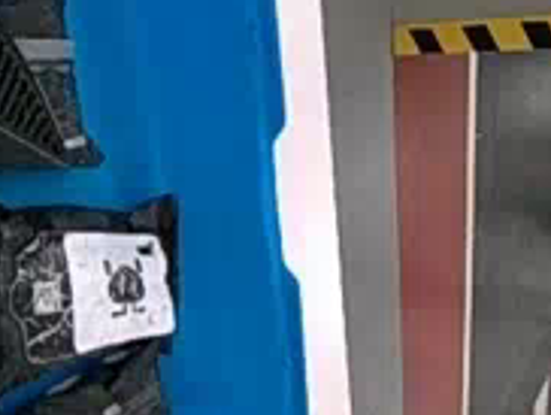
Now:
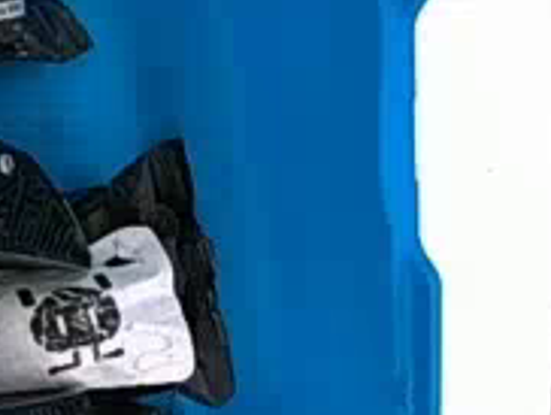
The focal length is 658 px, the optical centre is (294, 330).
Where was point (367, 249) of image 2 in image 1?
[255, 267]
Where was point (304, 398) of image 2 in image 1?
[213, 380]
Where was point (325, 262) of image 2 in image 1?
[227, 280]
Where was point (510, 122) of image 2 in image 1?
[301, 201]
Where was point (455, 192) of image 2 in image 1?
hidden
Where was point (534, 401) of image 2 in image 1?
[338, 396]
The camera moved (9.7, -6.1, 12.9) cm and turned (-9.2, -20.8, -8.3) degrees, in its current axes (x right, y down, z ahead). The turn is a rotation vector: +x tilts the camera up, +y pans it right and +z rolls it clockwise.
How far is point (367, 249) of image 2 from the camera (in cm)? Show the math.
Match in image 1: (255, 267)
Lens distortion: small
With the camera's turn undone = (255, 267) rotated by (9.2, 20.8, 8.3) degrees = (521, 164)
Parallax in x = 521 − 367 = 154 px
Pixels from centre = 521 − 294 = 227 px
Depth = (focal length × move right − pixels from centre × move ahead) ÷ parallax = (658 × 9.7 − 227 × 12.9) ÷ 154 = (6382.6 − 2928.3) ÷ 154 = 3454.3 ÷ 154 = 22.4 cm
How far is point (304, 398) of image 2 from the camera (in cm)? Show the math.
Match in image 1: (213, 380)
Lens distortion: small
With the camera's turn undone = (213, 380) rotated by (9.2, 20.8, 8.3) degrees = (456, 279)
Parallax in x = 456 − 304 = 152 px
Pixels from centre = 456 − 294 = 162 px
Depth = (focal length × move right − pixels from centre × move ahead) ÷ parallax = (658 × 9.7 − 162 × 12.9) ÷ 152 = (6382.6 − 2089.8) ÷ 152 = 4292.8 ÷ 152 = 28.2 cm
